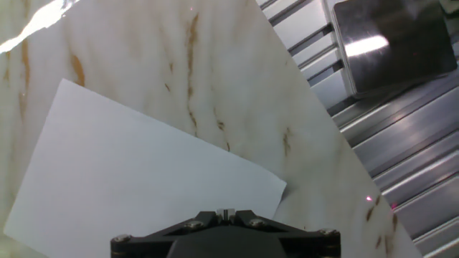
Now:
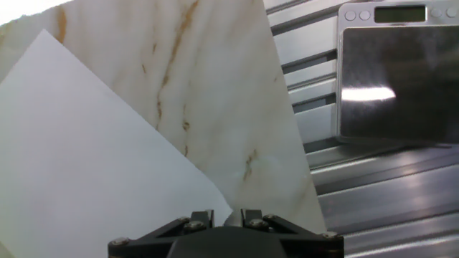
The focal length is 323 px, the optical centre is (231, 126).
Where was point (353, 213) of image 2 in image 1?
[385, 154]
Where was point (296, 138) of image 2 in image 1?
[319, 107]
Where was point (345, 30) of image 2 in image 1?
[334, 5]
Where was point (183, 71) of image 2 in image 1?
[204, 79]
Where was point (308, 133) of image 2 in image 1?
[328, 99]
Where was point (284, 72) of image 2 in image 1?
[291, 54]
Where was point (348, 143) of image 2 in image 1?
[363, 98]
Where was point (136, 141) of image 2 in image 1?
[181, 152]
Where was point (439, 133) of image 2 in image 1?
[436, 66]
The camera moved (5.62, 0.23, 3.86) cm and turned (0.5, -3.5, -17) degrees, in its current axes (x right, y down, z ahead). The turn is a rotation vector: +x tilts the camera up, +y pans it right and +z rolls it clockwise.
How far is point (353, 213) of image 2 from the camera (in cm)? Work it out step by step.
In image 1: (385, 154)
Lens distortion: small
Without the rotation = (385, 154) rotated by (-0.5, 3.5, 17) degrees = (394, 206)
Shift in x = 394 - 353 = 41 px
Pixels from centre = 394 - 231 = 163 px
Depth = (focal length * move right - pixels from centre * move ahead) / shift = (323 * 5.62 - 163 * 3.86) / 41 = (1815.26 - 629.18) / 41 = 1186.08 / 41 = 28.9 cm
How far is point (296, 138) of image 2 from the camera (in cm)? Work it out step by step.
In image 1: (319, 107)
Lens distortion: small
Without the rotation = (319, 107) rotated by (-0.5, 3.5, 17) degrees = (342, 139)
Shift in x = 342 - 296 = 46 px
Pixels from centre = 342 - 231 = 111 px
Depth = (focal length * move right - pixels from centre * move ahead) / shift = (323 * 5.62 - 111 * 3.86) / 46 = (1815.26 - 428.46) / 46 = 1386.8 / 46 = 30.1 cm
